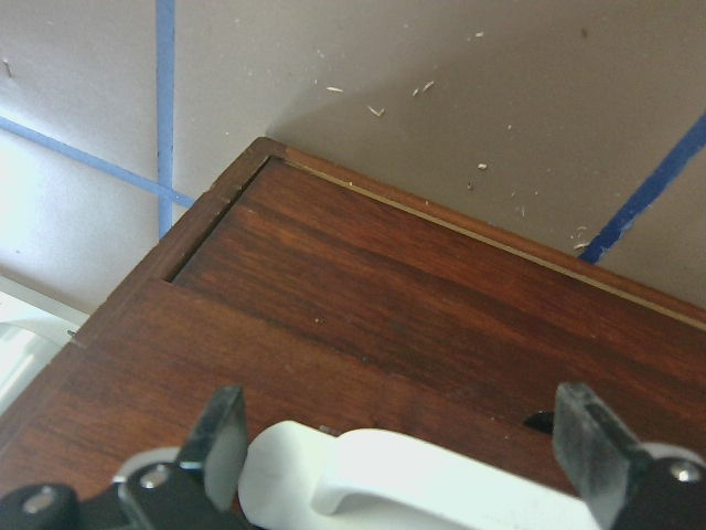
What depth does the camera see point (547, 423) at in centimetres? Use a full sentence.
From the viewpoint of this photo, point (547, 423) is 19.3 cm away.

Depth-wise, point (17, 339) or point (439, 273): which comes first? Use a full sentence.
Point (17, 339) and point (439, 273) differ in depth, and the closer of them is point (439, 273).

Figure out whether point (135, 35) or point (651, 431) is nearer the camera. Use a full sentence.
Depth-wise, of point (651, 431) and point (135, 35), the nearer is point (651, 431).

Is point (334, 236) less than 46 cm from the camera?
yes

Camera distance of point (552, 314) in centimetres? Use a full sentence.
Point (552, 314) is at a depth of 23.5 cm.

